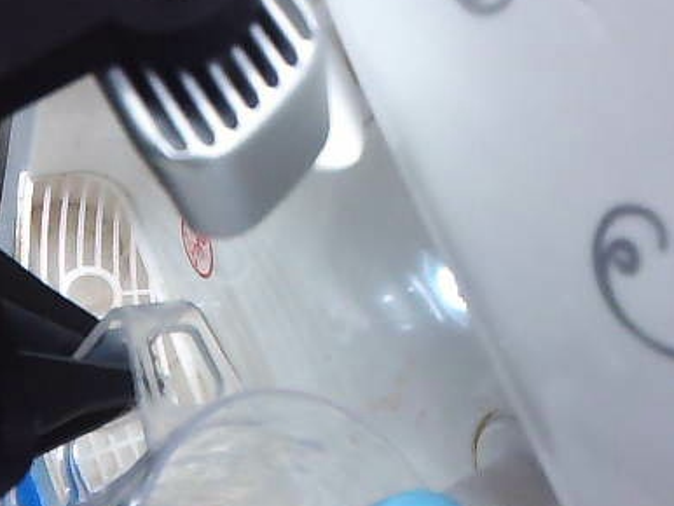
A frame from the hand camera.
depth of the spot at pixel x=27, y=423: 0.12 metres
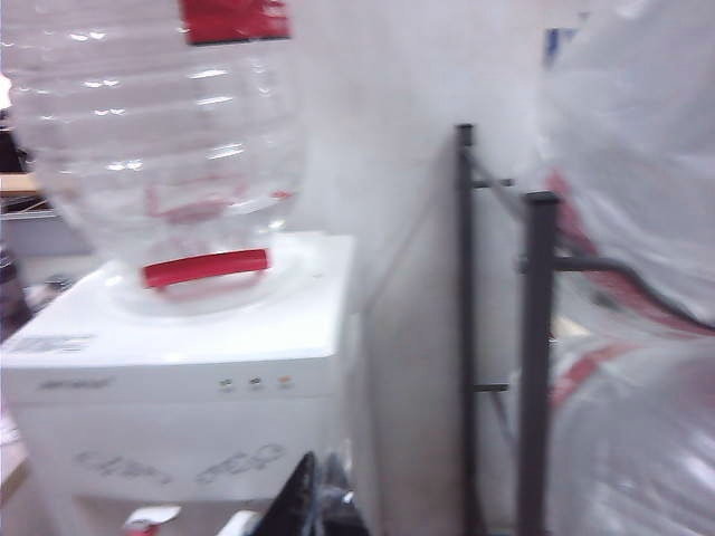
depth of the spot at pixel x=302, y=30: 0.59 metres
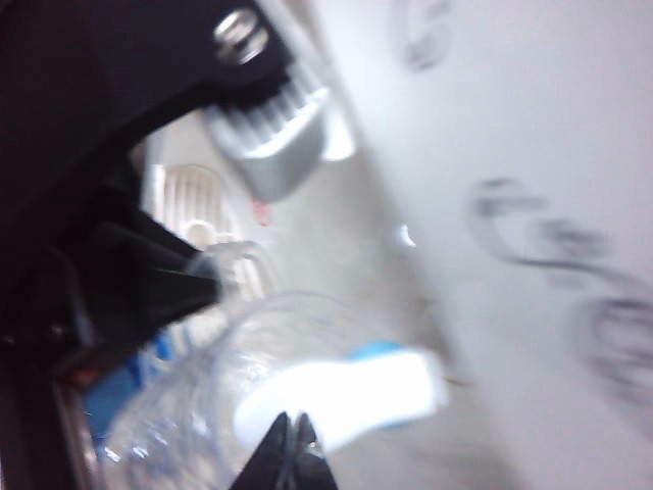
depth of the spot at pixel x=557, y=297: 0.08 metres
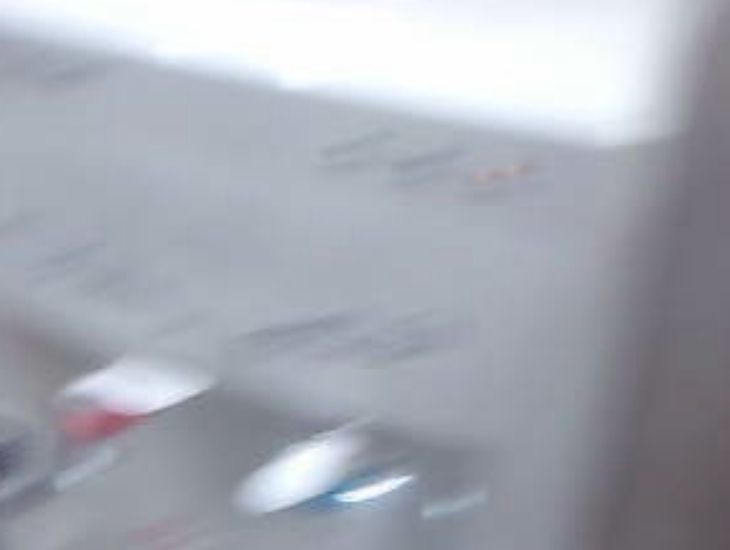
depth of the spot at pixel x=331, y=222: 0.40 metres
